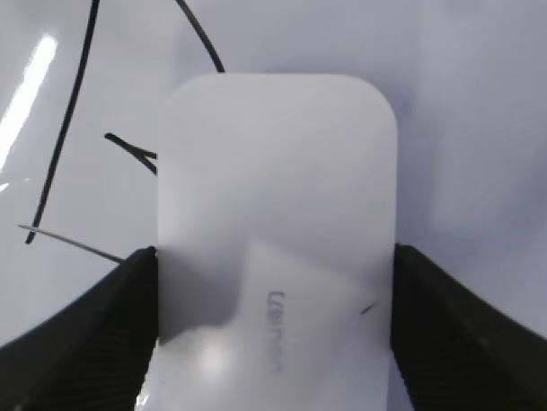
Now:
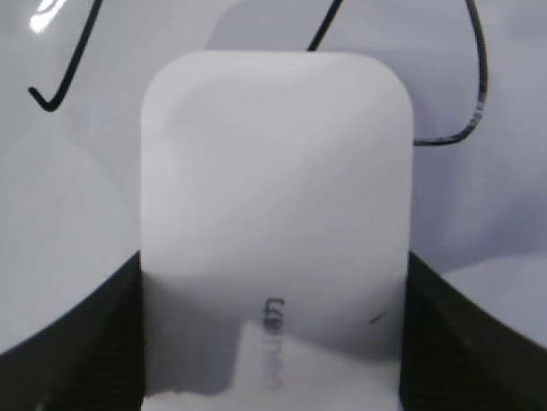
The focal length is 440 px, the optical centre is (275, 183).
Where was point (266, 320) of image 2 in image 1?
moved
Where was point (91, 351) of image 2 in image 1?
on the gripper
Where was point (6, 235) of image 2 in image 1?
out of view
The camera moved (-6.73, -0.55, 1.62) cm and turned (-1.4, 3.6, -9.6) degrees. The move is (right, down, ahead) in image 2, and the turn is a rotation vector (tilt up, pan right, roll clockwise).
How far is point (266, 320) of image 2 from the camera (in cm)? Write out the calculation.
Same point in image 1: it moved, so can't triangulate
Estimated depth ≈ 10.2 cm
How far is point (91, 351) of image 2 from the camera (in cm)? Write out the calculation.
Same point in image 1: it moves with the camera, so can't triangulate
Estimated depth ≈ 7.5 cm
